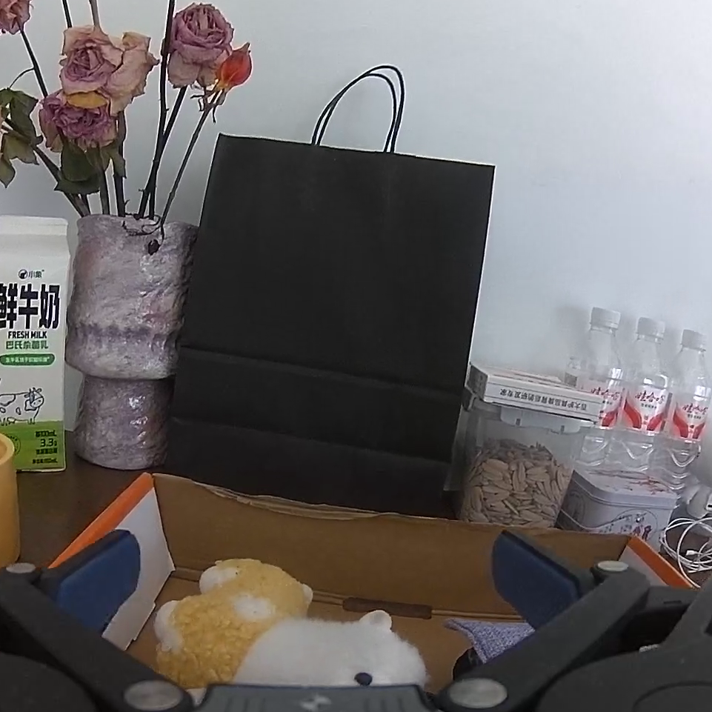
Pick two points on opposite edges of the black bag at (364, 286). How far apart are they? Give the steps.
True size ≈ 24.8 cm
Opposite edges: (195, 261), (476, 303)
Apparent size = √((476 − 195)² + (303 − 261)²) = 284 px
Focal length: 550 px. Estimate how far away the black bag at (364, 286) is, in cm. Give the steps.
Depth = focal length × true size / apparent size = 550 × 24.8 / 284 = 48.0 cm
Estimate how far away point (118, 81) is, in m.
0.363
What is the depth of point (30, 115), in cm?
47.6
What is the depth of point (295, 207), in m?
0.465
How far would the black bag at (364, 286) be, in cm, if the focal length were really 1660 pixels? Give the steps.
Depth = focal length × true size / apparent size = 1660 × 24.8 / 284 = 145.0 cm
